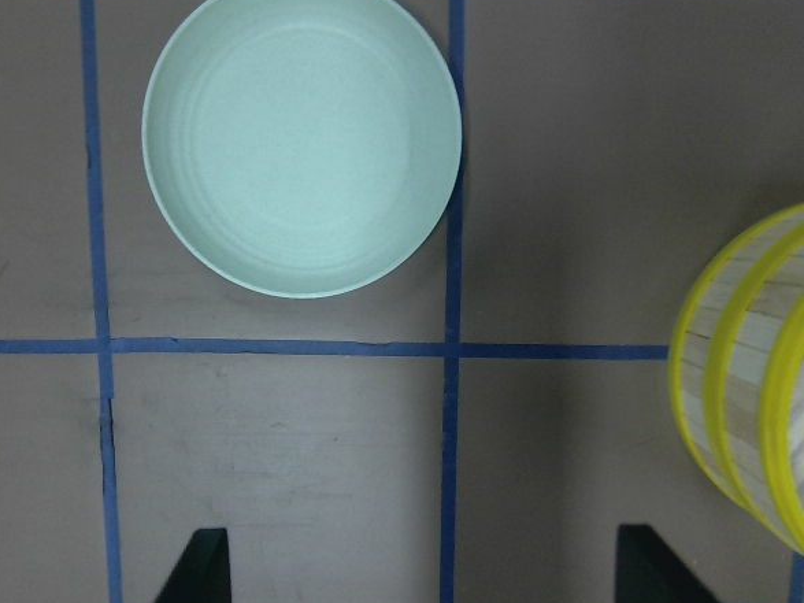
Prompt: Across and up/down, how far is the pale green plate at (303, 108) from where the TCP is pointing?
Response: Left by 5.6 cm, up by 16.3 cm.

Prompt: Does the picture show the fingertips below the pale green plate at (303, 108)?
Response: Yes.

